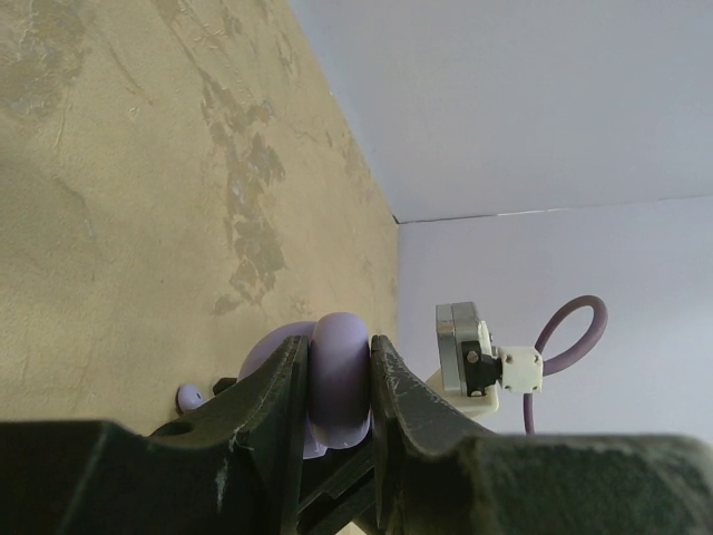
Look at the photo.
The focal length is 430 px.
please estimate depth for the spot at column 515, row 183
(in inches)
32.0in.
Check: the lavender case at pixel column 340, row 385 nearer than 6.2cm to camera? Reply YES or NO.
NO.
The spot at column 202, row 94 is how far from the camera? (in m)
Approximately 0.297m.
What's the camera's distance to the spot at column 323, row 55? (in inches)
That's 21.0in.
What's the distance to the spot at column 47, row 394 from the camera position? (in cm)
18.2cm.
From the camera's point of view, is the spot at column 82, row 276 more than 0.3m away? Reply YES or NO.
NO.
